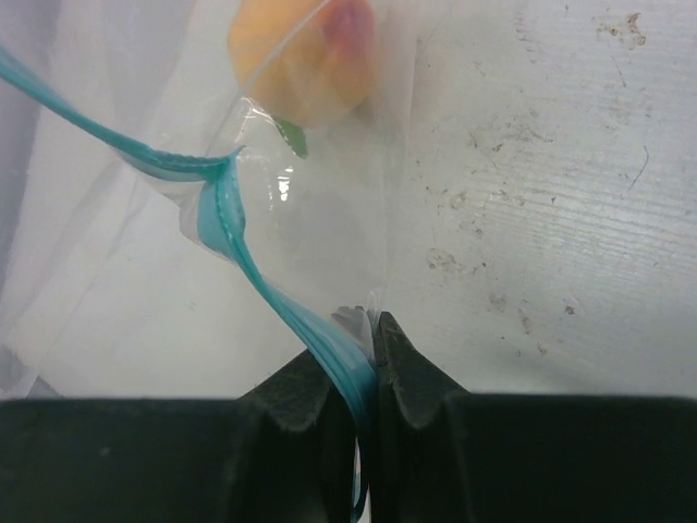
So which is further, the spot at pixel (x=276, y=256) or the spot at pixel (x=96, y=24)? The spot at pixel (x=96, y=24).
Less than 100 cm between the lens and the spot at pixel (x=11, y=292)? Yes or no? Yes.
How far does the camera sit from the spot at pixel (x=137, y=414)? Give it in centimetres. A rough figure will do. 3 cm.
Can you tell how far the spot at pixel (x=51, y=392) is from the camera? Give it in centimetres. A rough figure will do. 45 cm.
If I drew a straight line from the spot at pixel (x=11, y=292) to the spot at pixel (x=171, y=253), how long would it be? Give it in centimetres. A rough figure will do. 25 cm.
